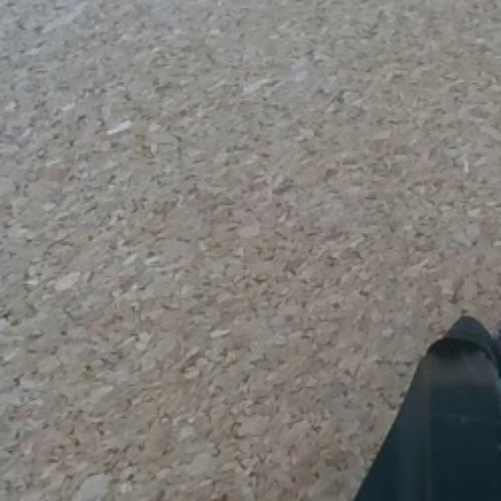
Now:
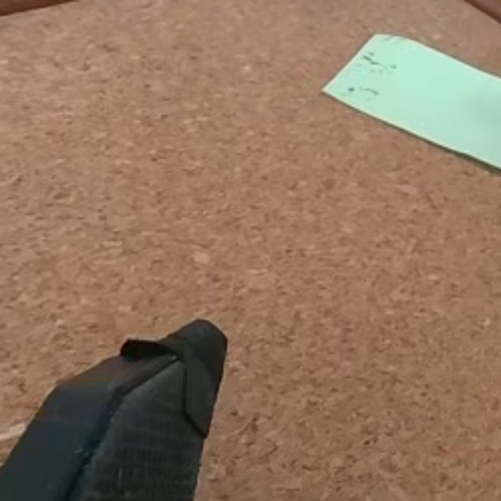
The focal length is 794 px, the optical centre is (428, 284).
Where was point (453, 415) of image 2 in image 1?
out of view
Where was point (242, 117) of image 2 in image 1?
out of view
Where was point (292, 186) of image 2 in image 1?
out of view
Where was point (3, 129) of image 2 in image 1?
out of view
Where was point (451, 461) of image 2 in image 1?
out of view
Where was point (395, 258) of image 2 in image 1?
out of view
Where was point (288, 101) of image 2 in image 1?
out of view
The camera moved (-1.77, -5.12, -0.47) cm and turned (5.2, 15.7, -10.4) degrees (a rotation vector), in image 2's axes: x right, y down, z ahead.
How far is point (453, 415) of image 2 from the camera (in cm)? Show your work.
In image 1: out of view, so can't triangulate
Estimated depth ≈ 15.5 cm
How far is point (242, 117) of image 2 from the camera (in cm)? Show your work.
In image 1: out of view, so can't triangulate
Estimated depth ≈ 20.2 cm
